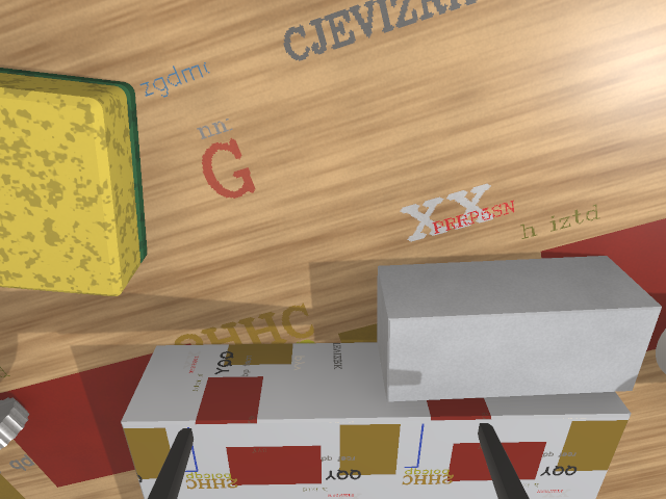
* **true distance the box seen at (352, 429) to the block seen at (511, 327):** 2.4 in.
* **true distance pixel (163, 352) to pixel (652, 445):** 8.7 in.
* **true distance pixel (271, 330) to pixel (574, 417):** 4.3 in.
